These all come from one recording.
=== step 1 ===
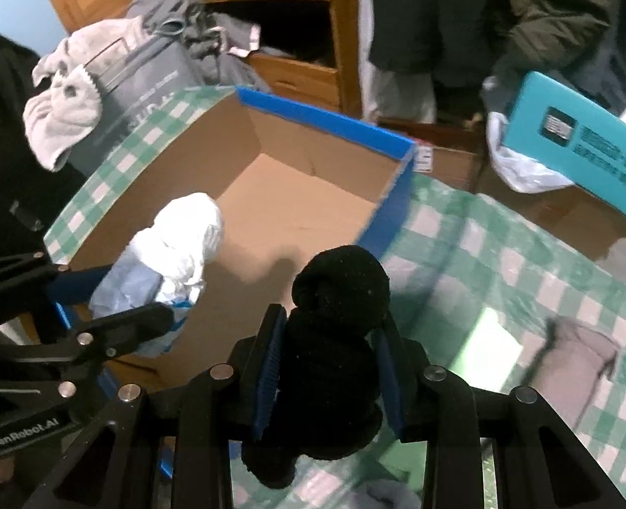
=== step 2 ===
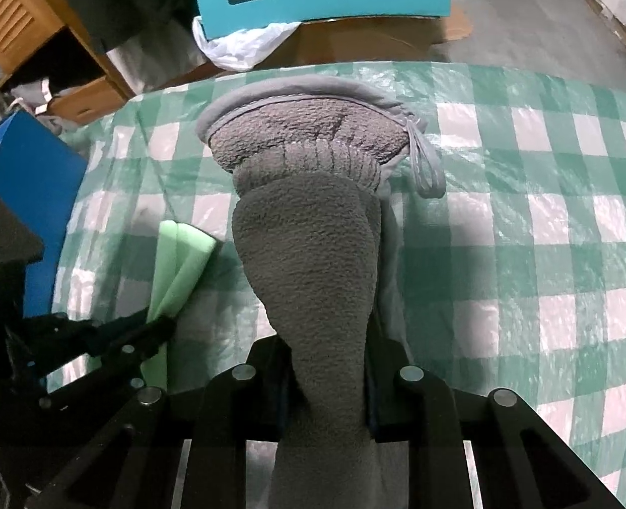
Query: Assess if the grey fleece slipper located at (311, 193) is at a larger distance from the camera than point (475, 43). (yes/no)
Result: No
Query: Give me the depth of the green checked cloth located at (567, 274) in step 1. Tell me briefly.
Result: 9.9 inches.
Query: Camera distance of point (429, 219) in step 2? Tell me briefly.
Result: Roughly 7.3 inches.
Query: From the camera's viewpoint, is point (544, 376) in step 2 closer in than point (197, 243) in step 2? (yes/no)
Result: Yes
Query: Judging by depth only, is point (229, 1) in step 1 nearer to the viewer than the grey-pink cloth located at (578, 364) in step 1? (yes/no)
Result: No
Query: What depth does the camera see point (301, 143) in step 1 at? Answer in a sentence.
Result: That's 13.0 inches.
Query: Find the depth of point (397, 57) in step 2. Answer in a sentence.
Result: It's 16.1 inches away.
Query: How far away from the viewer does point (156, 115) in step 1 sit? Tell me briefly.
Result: About 19.7 inches from the camera.
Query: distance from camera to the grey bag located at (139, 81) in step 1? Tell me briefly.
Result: 18.8 inches, roughly.
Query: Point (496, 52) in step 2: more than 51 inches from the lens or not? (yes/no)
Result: No
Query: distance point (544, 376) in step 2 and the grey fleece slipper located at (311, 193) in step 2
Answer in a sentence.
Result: They're about 7.1 inches apart.
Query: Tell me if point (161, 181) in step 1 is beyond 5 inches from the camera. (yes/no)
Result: Yes
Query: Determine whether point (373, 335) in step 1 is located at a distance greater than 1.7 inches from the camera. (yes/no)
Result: Yes
